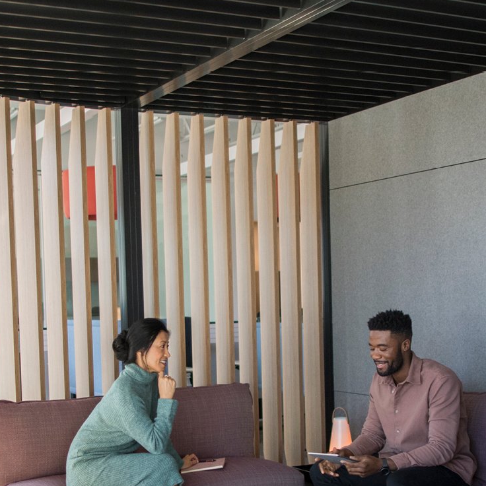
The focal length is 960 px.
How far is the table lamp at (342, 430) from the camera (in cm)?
504.7
